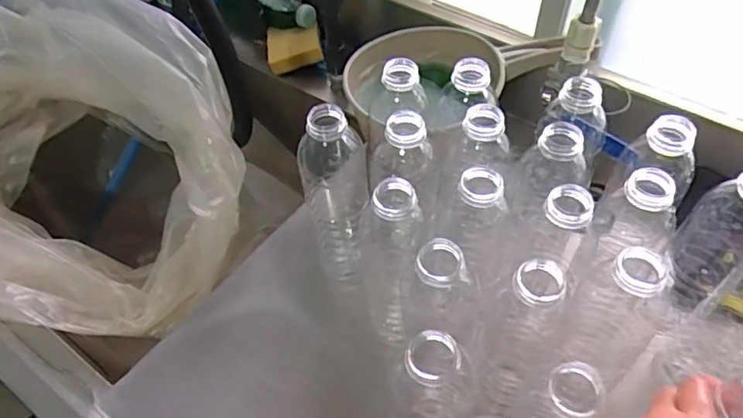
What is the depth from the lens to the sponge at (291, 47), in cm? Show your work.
Opposite edges: (266, 50), (322, 50)
True size across the view: about 8.0 cm
Size in pixels = 322 - 266 = 56 px
Focal length: about 570 px
Depth = focal length * true size / size in pixels = 570 * 8.0 / 56 = 81.4 cm
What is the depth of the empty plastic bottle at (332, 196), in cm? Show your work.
Opposite edges: (326, 103), (341, 290)
True size across the view: about 18.0 cm
Size in pixels = sqrt((341 - 326)^2 + (290 - 103)^2) = 188 px
Depth = focal length * true size / size in pixels = 570 * 18.0 / 188 = 54.6 cm
